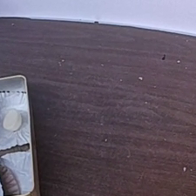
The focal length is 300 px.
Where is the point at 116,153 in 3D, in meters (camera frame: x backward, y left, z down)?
(-0.362, -0.023, 0.068)

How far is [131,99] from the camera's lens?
1.421 feet

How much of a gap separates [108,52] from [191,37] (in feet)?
0.577

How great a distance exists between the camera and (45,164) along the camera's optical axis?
0.349m

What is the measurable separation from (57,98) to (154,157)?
0.558 ft

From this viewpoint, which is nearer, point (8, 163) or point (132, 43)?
point (8, 163)

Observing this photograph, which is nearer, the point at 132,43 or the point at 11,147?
the point at 11,147

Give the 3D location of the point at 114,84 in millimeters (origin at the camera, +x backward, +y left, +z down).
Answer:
(-458, -26, -20)

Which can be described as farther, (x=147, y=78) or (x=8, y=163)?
(x=147, y=78)

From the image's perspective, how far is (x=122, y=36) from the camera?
0.563 meters

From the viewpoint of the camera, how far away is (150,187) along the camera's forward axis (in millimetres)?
327

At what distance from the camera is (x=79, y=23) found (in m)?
0.605

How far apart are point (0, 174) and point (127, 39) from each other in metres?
0.350

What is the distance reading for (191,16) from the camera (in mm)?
571

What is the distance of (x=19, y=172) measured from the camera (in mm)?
335

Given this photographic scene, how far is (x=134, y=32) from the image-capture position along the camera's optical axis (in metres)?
0.573

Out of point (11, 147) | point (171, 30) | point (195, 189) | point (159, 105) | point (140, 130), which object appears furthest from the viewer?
point (171, 30)

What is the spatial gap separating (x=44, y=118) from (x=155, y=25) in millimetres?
340

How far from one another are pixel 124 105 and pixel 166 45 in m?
0.184

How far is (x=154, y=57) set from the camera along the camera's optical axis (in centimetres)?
51.4

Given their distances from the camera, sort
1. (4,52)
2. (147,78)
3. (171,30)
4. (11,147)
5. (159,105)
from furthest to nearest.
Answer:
(171,30), (4,52), (147,78), (159,105), (11,147)

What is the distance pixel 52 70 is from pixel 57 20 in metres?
0.186

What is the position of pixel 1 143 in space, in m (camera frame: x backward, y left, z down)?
(-0.359, 0.123, 0.057)
